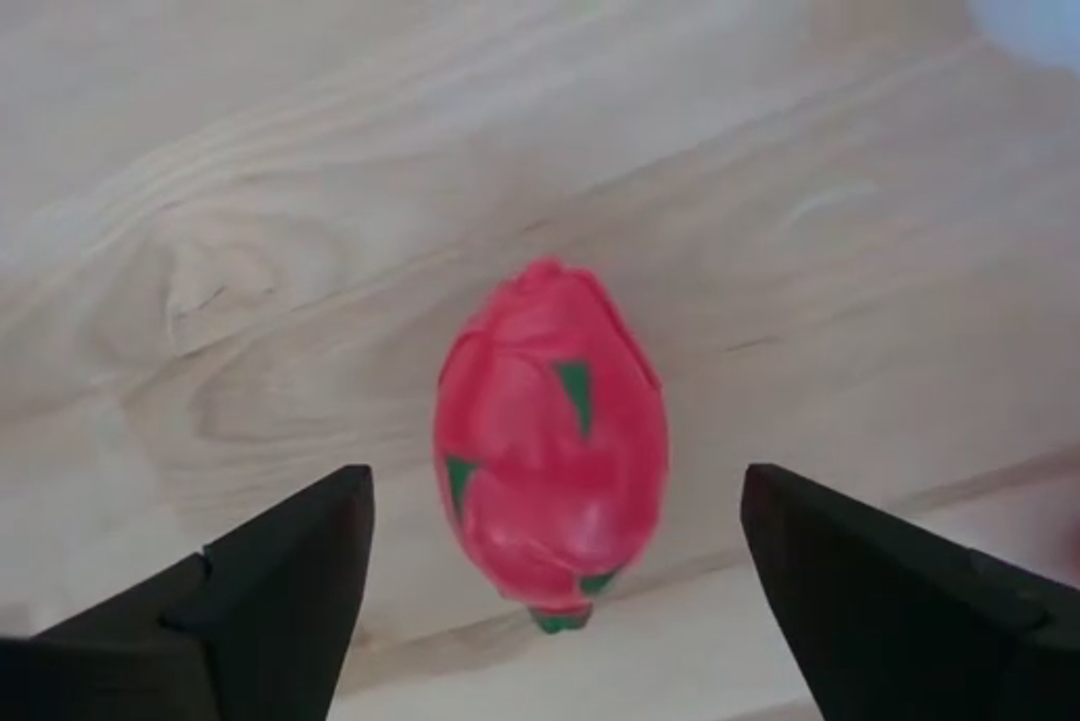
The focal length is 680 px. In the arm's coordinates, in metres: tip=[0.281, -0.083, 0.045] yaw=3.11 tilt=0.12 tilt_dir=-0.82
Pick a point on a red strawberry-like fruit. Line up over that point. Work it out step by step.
Red strawberry-like fruit: pixel (548, 464)
Spot straight below the gripper: (565, 476)
Offset right in the picture ≈ -0.003 m
Offset up in the picture ≈ 0.002 m
Picture right, in the arm's axes = (cos(yaw), sin(yaw)) = (cos(3.11), sin(3.11)) = (-1.000, 0.032)
Picture up, in the arm's axes = (-sin(yaw), cos(yaw)) = (-0.032, -1.000)
Move = offset right × picture right + offset up × picture up = -0.003 × (-1.000, 0.032) + 0.002 × (-0.032, -1.000) = (0.003, -0.002) m
Goal = tip + move = (0.281, -0.083) + (0.003, -0.002) = (0.284, -0.085) m
Length of the move = √(0.003² + (-0.002)²) = 0.004 m
Lined up already (within 0.02 m)? 0.004 < 0.02, so yes
